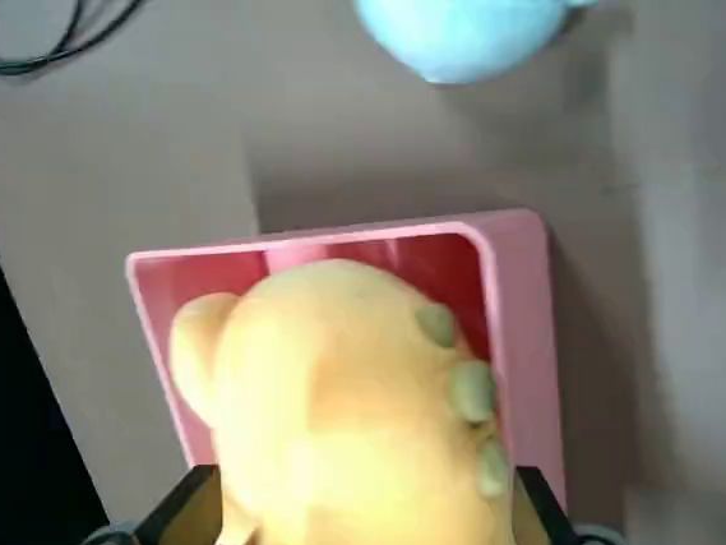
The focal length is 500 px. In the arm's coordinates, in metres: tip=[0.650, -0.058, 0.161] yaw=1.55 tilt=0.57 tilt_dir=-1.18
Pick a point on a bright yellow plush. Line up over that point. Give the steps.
Bright yellow plush: pixel (341, 392)
Going straight down, the gripper lands at: (389, 455)
Offset right in the picture ≈ -0.022 m
Offset up in the picture ≈ 0.017 m
Picture right, in the arm's axes = (cos(yaw), sin(yaw)) = (cos(1.55), sin(1.55)) = (0.021, 1.000)
Picture up, in the arm's axes = (-sin(yaw), cos(yaw)) = (-1.000, 0.021)
Move = offset right * picture right + offset up * picture up = -0.022 * (0.021, 1.000) + 0.017 * (-1.000, 0.021) = (-0.017, -0.022) m
Goal = tip + move = (0.650, -0.058) + (-0.017, -0.022) = (0.633, -0.080) m
Distance to move = sqrt((-0.017)^2 + (-0.022)^2) = 0.028 m
Lined up to begin with (within 0.02 m)? 0.028 >= 0.02, so no
